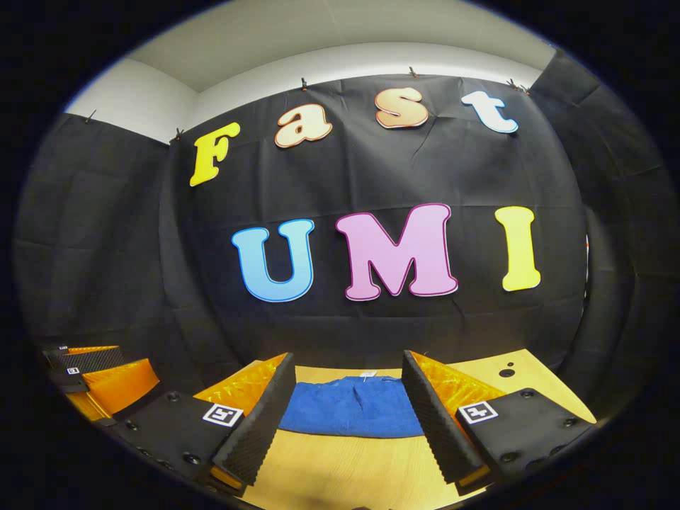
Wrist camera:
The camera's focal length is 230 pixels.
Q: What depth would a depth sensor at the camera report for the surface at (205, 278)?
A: 848 mm.
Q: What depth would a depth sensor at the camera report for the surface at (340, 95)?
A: 741 mm.
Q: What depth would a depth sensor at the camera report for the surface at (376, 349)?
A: 736 mm.
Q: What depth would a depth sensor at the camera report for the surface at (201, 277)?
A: 847 mm.
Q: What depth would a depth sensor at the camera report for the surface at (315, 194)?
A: 759 mm.
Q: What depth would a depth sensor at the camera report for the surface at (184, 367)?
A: 709 mm.
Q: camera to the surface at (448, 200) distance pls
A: 657 mm.
